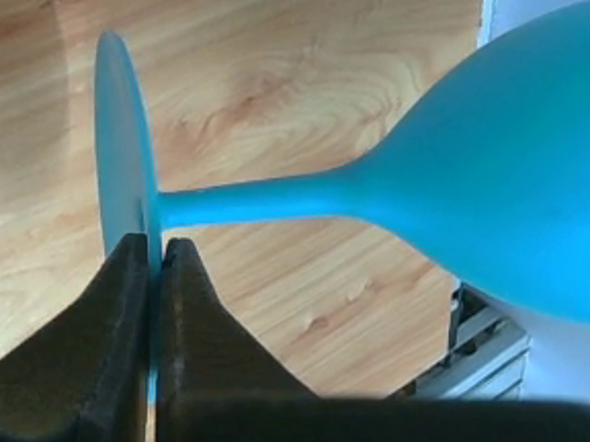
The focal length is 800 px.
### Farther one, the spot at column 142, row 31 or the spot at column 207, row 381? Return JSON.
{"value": "spot at column 142, row 31"}

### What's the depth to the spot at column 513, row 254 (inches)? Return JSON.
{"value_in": 6.0}

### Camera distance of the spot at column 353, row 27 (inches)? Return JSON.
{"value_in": 9.9}

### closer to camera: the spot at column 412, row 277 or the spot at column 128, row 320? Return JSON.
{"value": "spot at column 128, row 320"}

